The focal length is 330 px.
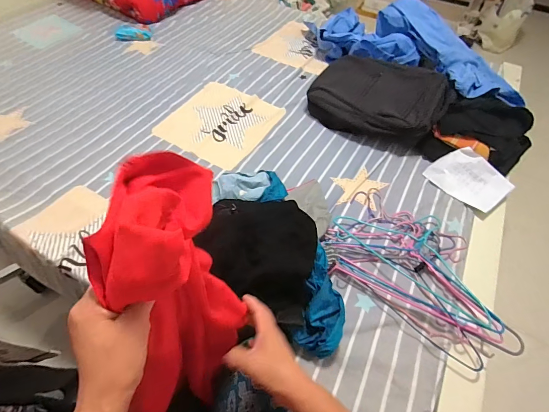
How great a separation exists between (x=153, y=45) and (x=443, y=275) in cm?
139.7

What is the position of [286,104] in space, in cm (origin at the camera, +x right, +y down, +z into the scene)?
(4.6, -37.0, 117.3)

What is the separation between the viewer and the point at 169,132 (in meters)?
1.087

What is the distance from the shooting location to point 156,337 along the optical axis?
0.341 meters

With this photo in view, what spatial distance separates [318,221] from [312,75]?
703mm

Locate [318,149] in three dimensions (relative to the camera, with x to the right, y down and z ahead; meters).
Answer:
(0.143, -0.182, 1.030)

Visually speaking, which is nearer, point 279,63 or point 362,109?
point 362,109

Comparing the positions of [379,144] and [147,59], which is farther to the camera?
[147,59]

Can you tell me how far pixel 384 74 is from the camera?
1.098 meters

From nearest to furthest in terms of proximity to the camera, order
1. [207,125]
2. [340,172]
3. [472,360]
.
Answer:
[472,360] < [340,172] < [207,125]

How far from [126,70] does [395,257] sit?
1.203 metres

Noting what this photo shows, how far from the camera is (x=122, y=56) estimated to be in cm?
134.3

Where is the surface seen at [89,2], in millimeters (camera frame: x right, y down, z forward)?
(-889, -988, 1593)

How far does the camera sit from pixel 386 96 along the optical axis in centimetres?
103.5

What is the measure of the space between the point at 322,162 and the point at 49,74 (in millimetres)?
1102

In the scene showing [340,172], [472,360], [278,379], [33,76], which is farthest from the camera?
[33,76]

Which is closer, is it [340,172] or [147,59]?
[340,172]

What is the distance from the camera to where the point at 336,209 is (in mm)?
894

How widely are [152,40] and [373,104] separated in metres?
1.017

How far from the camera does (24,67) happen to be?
1.310 meters

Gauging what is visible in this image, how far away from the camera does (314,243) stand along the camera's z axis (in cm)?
71.0

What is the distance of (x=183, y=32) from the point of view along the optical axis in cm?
145.6

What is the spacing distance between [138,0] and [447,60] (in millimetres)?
1300
